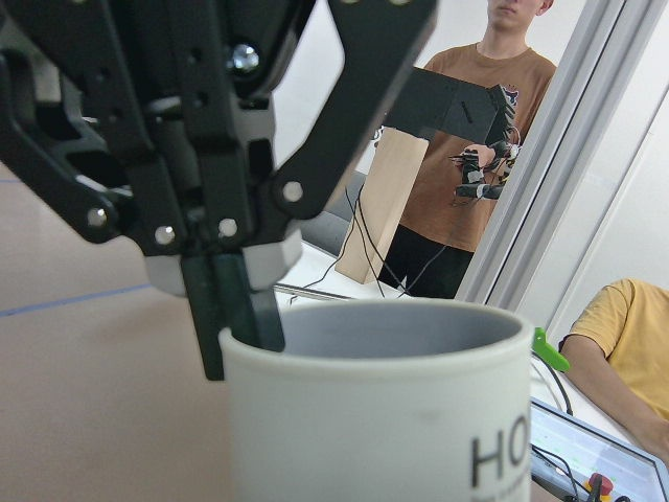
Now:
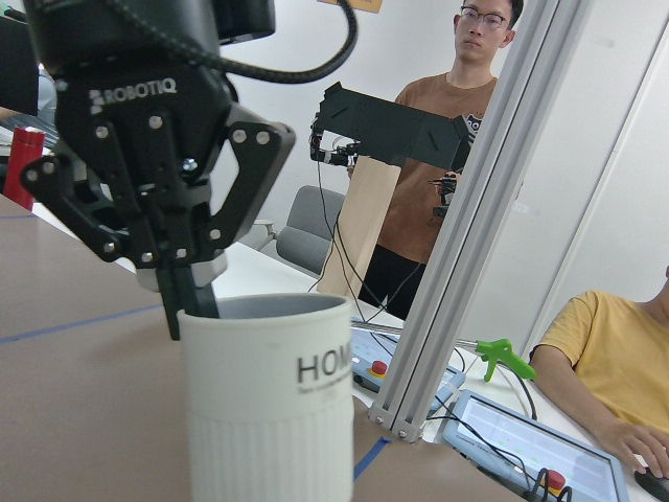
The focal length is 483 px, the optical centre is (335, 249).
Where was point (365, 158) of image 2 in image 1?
[391, 130]
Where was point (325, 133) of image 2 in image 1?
hidden
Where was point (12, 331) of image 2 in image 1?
[8, 310]
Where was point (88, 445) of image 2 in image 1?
[89, 446]
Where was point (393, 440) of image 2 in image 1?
hidden
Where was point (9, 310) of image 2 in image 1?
[7, 286]
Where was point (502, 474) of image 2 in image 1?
[543, 476]
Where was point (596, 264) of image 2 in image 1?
[624, 249]
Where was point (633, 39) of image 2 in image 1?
out of view
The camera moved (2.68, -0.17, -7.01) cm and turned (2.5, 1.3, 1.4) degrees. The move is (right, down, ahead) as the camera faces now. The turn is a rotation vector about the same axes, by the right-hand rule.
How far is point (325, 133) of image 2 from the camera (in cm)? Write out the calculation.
In image 1: hidden, so can't triangulate
Estimated depth ~ 138.5 cm
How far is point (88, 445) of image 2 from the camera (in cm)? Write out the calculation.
In image 1: (89, 446)
Lens distortion: small
Without the rotation = (89, 446) rotated by (-2.5, -1.3, -1.4) degrees = (75, 480)
Disparity in y = 480 - 445 = 35 px
Pixels from centre = 480 - 249 = 231 px
Depth = (focal length * move down - pixels from centre * move ahead) / disparity = (483 * (-0.17) - 231 * (-7.01)) / 35 = (-82.11 - (-1619.31)) / 35 = 1537.2 / 35 = 43.9 cm
